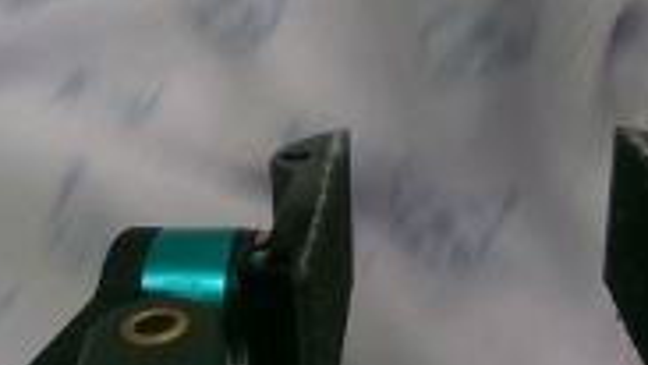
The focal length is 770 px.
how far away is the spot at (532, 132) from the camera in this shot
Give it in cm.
It's 17.3 cm away.
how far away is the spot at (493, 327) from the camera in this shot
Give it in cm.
It's 16.0 cm away.
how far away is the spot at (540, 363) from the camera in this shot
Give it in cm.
It's 15.6 cm away.
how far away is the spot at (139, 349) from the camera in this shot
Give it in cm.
It's 6.8 cm away.
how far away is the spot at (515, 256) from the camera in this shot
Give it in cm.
It's 16.9 cm away.
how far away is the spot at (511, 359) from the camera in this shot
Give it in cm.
It's 15.7 cm away.
